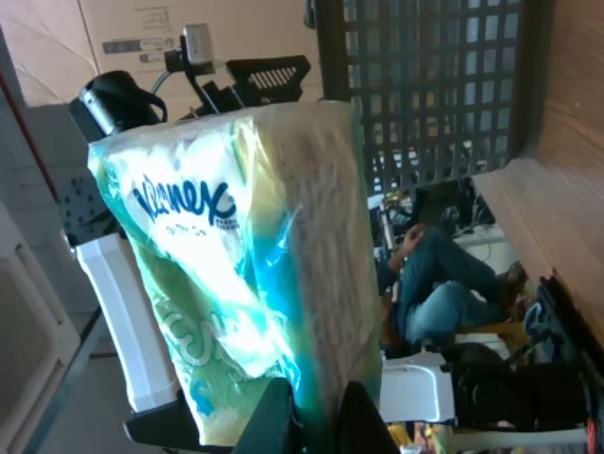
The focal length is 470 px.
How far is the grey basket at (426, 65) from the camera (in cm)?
57.4
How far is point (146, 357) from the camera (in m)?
0.47
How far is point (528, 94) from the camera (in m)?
0.58
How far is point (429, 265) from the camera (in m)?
1.89
